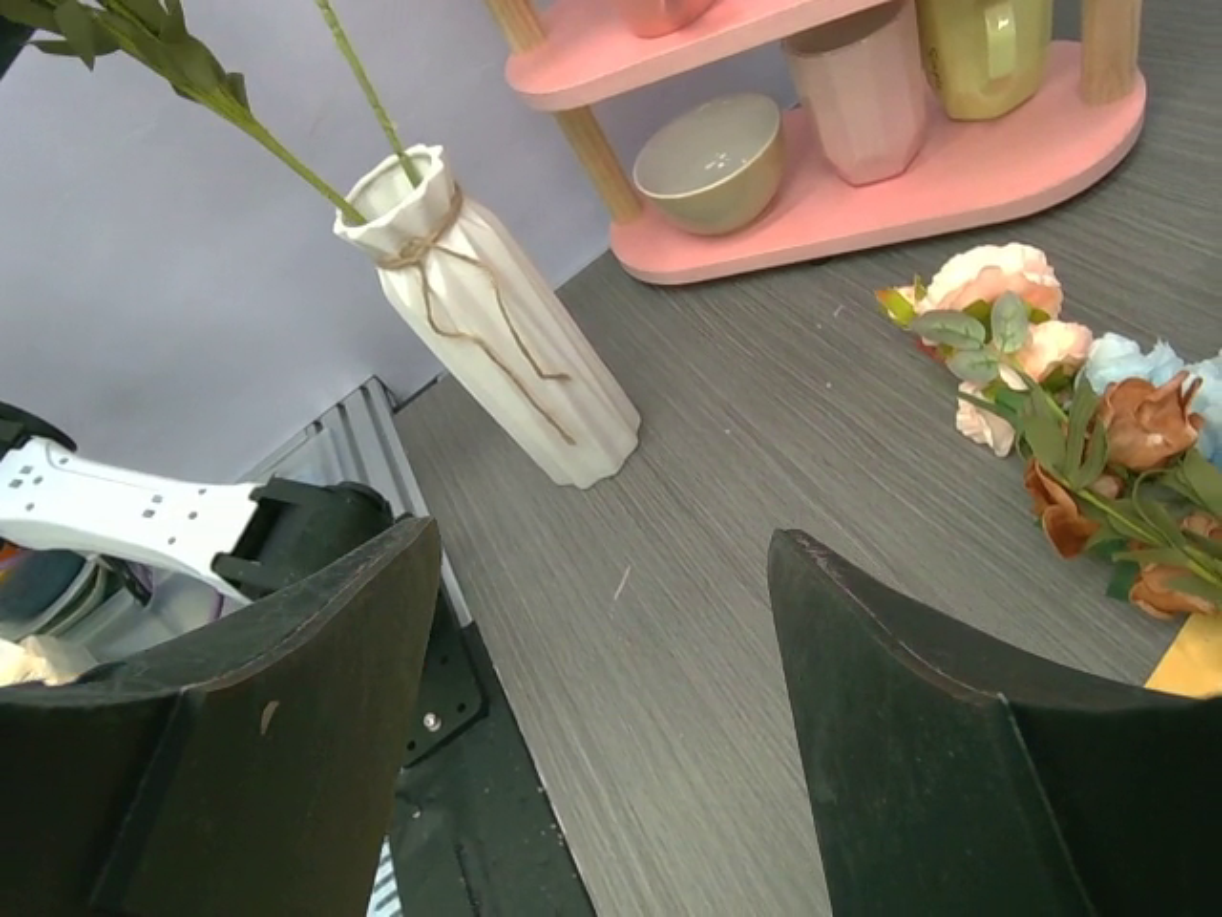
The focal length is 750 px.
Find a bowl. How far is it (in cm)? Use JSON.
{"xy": [707, 161], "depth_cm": 58.6}
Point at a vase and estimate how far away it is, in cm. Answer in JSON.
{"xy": [455, 276], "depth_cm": 39.7}
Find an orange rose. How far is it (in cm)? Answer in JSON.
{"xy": [1152, 425], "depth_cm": 29.2}
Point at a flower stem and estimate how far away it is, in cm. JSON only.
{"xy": [409, 163], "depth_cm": 40.1}
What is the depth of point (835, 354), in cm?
50.2
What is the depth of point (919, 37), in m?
0.49
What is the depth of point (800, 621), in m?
0.13
